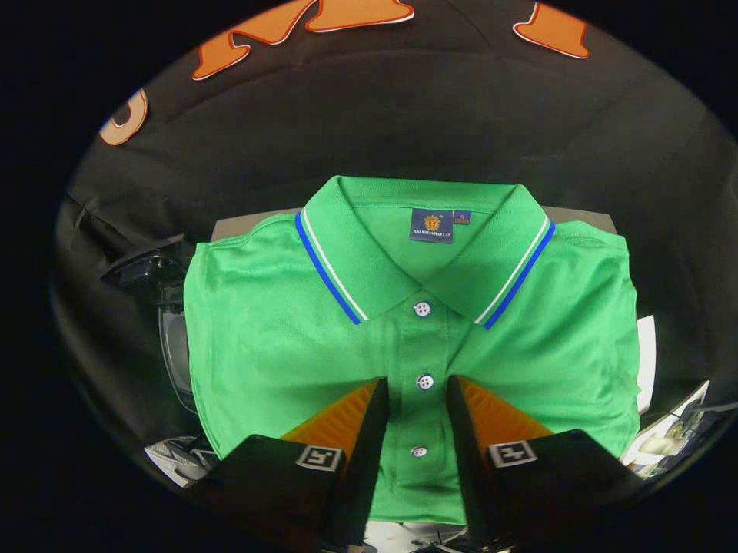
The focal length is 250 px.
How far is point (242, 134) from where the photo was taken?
309mm

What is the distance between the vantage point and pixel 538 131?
10.78 inches

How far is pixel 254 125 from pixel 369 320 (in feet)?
1.306

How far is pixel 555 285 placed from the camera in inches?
4.97

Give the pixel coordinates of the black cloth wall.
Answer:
[453,114]

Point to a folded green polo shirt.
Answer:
(284, 330)

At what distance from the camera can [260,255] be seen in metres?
0.156

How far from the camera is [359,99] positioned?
266 mm

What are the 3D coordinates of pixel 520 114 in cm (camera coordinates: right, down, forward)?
(21.6, -30.1, 24.8)

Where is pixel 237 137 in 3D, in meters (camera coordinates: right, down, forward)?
(-0.246, -0.271, 0.312)

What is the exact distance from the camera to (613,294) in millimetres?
110

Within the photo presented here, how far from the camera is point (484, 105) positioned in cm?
25.2

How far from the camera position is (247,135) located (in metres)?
0.314

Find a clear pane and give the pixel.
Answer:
(172, 338)
